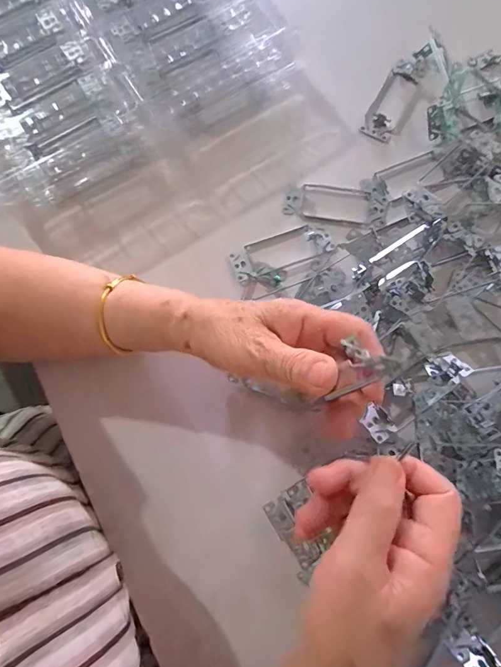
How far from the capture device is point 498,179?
0.37 m

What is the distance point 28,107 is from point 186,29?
0.18 m

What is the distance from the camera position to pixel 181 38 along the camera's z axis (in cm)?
39.8

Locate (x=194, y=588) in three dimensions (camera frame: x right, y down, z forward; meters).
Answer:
(-0.048, 0.220, 0.335)

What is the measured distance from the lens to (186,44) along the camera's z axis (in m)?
0.40

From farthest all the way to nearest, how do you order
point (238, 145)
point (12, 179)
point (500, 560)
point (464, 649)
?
point (238, 145) > point (12, 179) > point (500, 560) > point (464, 649)

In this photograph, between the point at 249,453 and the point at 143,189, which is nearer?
the point at 249,453

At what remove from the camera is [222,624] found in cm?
32.3

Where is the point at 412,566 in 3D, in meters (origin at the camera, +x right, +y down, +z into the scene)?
(0.088, 0.126, 0.209)

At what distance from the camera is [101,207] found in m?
0.41

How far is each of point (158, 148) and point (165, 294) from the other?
197 mm

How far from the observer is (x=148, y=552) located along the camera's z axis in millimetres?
344

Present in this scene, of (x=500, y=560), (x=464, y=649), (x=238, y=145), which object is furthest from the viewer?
(x=238, y=145)

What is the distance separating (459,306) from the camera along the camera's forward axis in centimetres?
35.2

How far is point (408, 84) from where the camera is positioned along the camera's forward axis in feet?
1.36

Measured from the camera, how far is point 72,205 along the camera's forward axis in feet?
1.33

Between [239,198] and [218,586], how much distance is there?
0.37 m

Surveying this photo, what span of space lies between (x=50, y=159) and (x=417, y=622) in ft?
1.50

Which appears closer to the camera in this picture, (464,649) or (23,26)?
(464,649)

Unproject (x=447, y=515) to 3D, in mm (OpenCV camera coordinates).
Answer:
(112, 104, 218)

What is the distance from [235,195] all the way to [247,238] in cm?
5.3

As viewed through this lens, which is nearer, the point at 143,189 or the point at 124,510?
the point at 124,510
